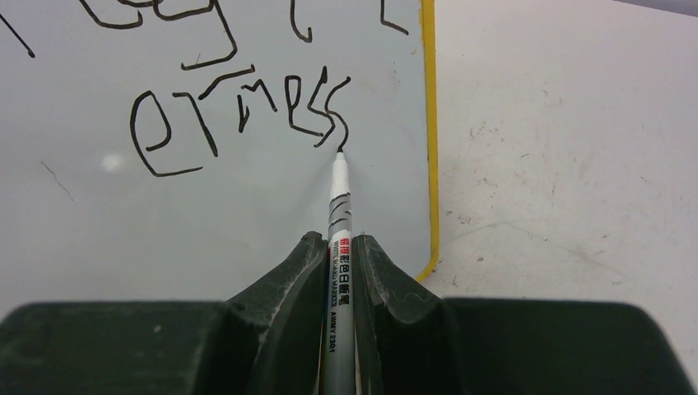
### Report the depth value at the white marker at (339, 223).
That's 146 millimeters.

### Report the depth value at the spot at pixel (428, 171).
That's 215 millimeters.

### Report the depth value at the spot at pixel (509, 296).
That's 278 millimeters.

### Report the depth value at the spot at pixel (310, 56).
That's 168 millimeters.

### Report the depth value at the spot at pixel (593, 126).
That's 347 millimeters.

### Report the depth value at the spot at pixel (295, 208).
That's 207 millimeters.

